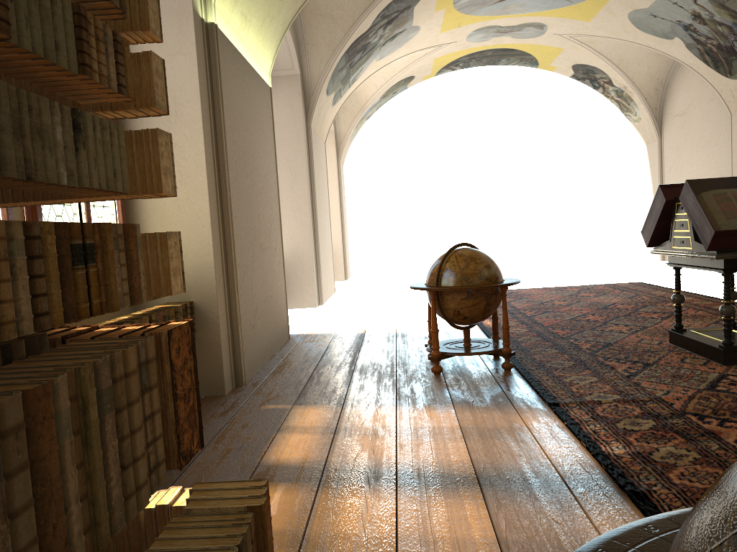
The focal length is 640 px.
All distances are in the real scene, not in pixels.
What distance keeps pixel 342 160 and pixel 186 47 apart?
663 inches

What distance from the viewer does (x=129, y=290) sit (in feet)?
7.59

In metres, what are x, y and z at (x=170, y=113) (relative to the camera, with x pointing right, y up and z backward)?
(-2.03, 1.80, -6.55)

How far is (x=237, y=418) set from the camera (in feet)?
19.2

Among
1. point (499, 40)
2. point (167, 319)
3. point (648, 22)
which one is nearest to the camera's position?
point (167, 319)

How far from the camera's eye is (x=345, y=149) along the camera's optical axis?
2290 centimetres

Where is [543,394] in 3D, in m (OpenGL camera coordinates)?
(1.62, -0.98, -5.93)

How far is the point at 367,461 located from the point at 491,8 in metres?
15.8

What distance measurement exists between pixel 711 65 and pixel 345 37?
10006 millimetres

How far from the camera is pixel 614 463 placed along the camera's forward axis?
4.15 meters

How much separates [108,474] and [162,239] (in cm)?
98

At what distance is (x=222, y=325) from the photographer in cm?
683

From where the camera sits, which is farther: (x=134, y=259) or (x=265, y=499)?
(x=265, y=499)

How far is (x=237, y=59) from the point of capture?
787 cm

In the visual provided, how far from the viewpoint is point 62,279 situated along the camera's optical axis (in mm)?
1836

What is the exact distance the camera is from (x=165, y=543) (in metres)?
2.27

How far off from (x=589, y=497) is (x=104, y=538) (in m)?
2.78

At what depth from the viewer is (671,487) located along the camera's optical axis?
373cm

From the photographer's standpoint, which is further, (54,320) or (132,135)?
(132,135)

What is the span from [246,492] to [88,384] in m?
1.00

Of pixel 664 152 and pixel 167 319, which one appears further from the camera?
pixel 664 152

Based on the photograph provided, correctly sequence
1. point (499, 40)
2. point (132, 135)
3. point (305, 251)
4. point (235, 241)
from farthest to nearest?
point (499, 40), point (305, 251), point (235, 241), point (132, 135)

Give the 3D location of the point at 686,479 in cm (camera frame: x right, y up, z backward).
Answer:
(191, -115, -383)
